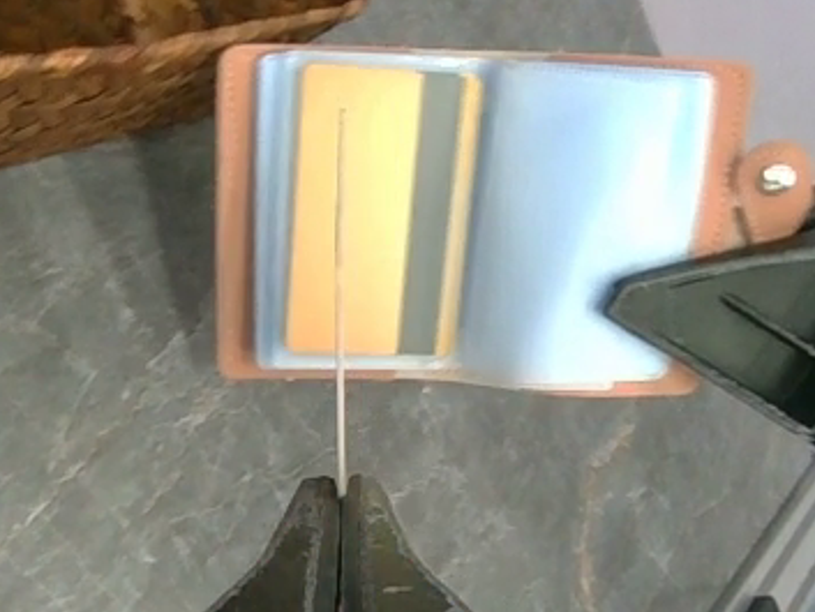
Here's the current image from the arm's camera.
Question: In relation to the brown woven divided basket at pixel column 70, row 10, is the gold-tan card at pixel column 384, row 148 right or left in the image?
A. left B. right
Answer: B

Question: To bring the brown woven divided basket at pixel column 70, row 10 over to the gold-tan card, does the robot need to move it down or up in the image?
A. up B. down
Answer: B

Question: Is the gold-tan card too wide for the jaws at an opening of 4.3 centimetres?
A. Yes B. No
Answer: A

